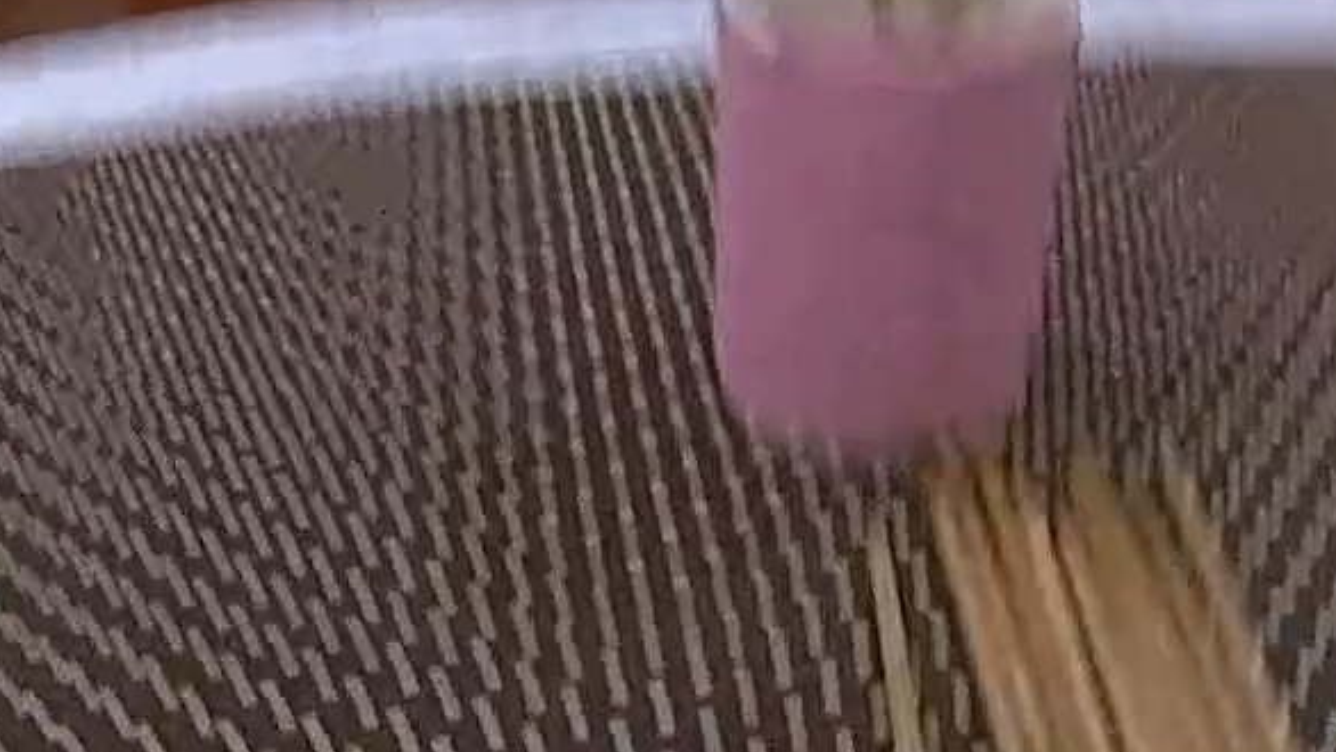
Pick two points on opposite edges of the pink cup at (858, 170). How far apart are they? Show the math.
Actual span ≈ 7.7 cm
Edge pixels: (715, 172), (1061, 168)
Apparent span = √((1061 − 715)² + (172 − 168)²) = 346 px
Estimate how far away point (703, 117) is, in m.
0.455
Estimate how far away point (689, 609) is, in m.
0.298
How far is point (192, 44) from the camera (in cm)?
53.6
